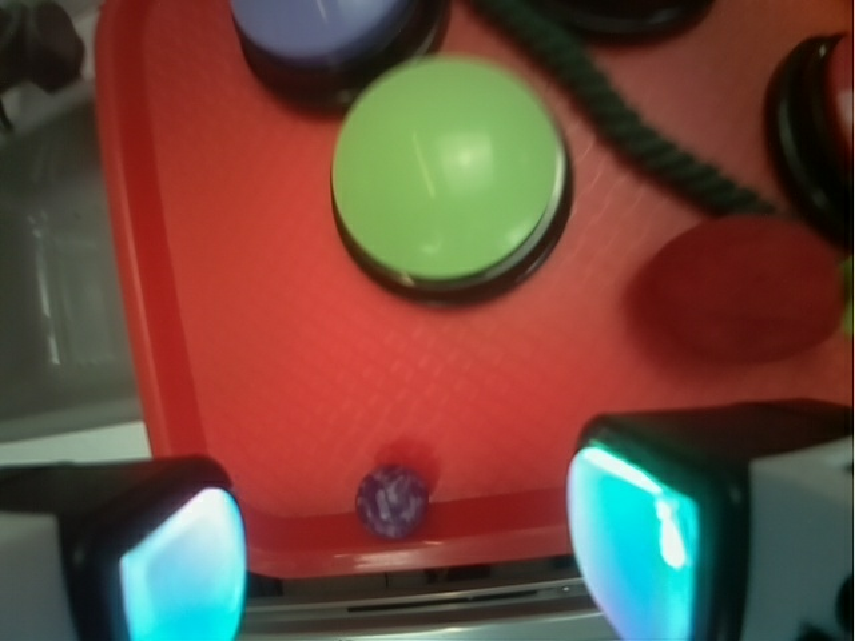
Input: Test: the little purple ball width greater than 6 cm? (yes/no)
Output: no
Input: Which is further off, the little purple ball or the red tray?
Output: the red tray
